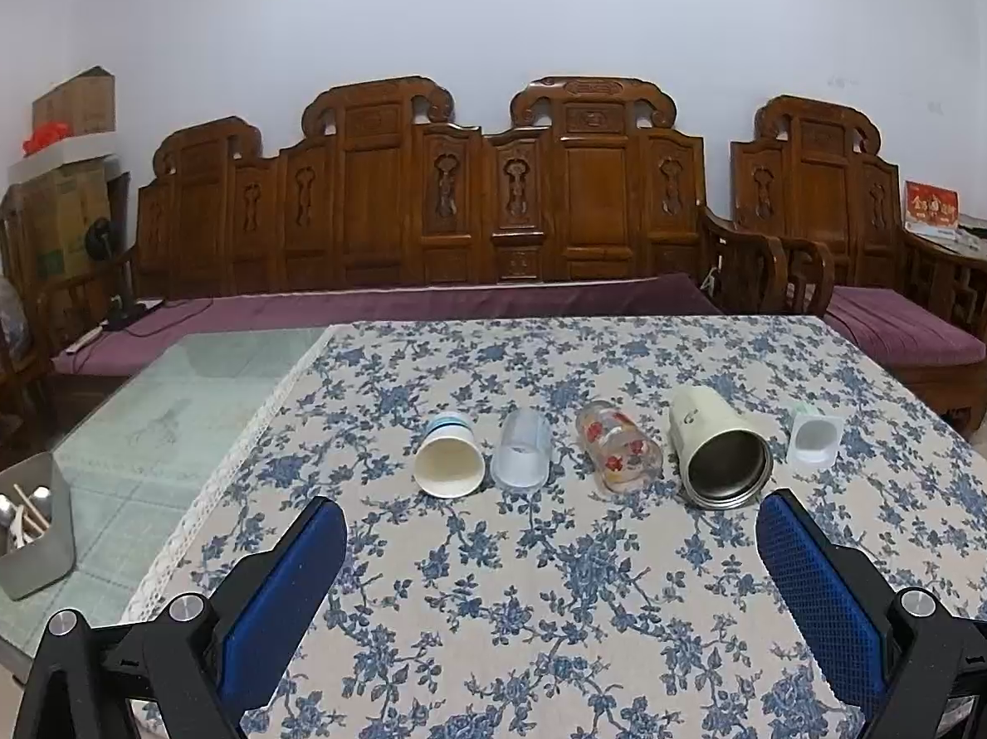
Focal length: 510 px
Length of the straight line joining the small white plastic cup near <523, 454> and the white paper cup near <450, 462>?
A. 0.047 m
B. 0.030 m
C. 0.020 m
D. 0.073 m
D
How broad is the small white plastic cup near <523, 454>?
A. 0.104 m
B. 0.053 m
B
Estimate depth: the white paper cup near <450, 462>.
A. 0.490 m
B. 0.249 m
A
Measure longest side of the small white plastic cup near <523, 454>.
A. 0.167 m
B. 0.090 m
B
Depth estimate for the small white plastic cup near <523, 454>, please.
A. 0.500 m
B. 0.148 m
C. 0.081 m
D. 0.272 m
A
